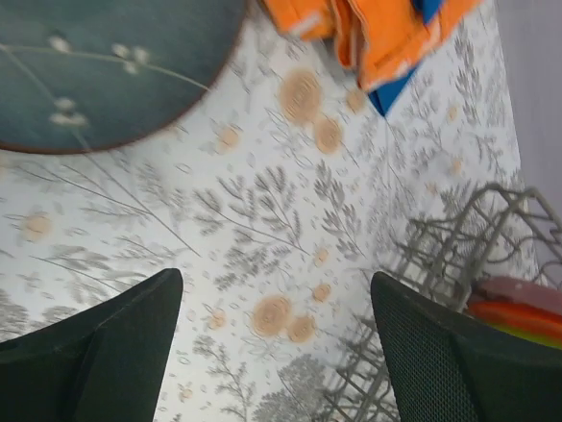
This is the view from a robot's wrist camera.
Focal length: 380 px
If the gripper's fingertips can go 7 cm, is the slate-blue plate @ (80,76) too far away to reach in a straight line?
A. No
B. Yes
B
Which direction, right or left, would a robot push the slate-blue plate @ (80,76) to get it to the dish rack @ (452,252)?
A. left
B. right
B
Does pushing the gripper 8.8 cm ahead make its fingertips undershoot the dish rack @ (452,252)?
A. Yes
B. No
A
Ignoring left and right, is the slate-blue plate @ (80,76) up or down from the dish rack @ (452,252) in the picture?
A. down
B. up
B
